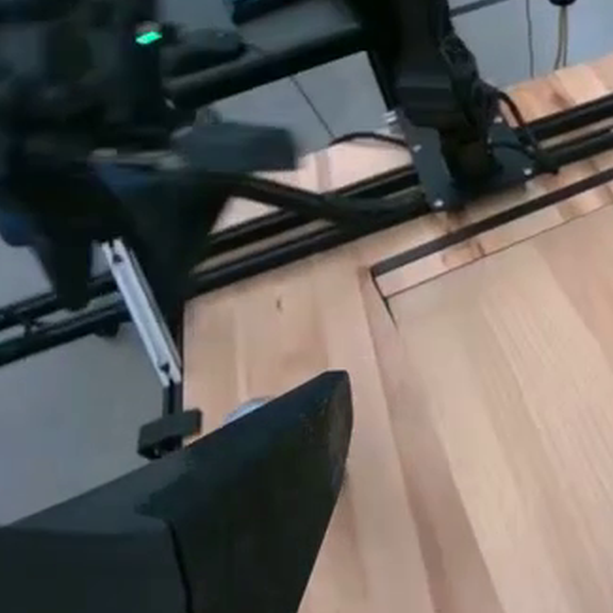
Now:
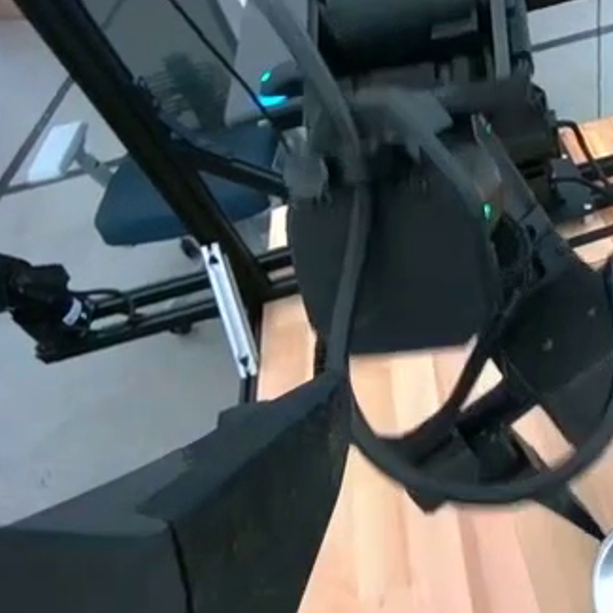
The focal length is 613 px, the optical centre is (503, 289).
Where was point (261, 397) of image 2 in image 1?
[187, 406]
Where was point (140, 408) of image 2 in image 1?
[71, 418]
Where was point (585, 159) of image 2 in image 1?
[517, 124]
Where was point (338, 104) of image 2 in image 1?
moved
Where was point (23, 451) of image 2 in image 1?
out of view
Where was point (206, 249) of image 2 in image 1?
[108, 247]
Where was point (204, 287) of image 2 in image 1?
[110, 290]
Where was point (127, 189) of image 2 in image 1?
hidden
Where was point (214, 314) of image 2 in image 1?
[125, 318]
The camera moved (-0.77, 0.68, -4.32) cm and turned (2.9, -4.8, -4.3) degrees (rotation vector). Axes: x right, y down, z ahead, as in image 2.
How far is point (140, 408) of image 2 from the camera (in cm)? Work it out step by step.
Same point in image 1: (71, 418)
Lens distortion: small
With the camera's turn undone = (71, 418) rotated by (-2.9, 4.8, 4.3) degrees = (131, 413)
Parallax in x = 131 − 140 = -9 px, too small to triangulate
Depth by eye ≈ 180.5 cm
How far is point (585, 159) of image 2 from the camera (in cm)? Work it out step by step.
Same point in image 1: (517, 124)
Lens distortion: small
With the camera's turn undone = (517, 124) rotated by (-2.9, 4.8, 4.3) degrees = (579, 159)
Parallax in x = 579 − 585 = -6 px, too small to triangulate
Depth by eye ≈ 82.1 cm
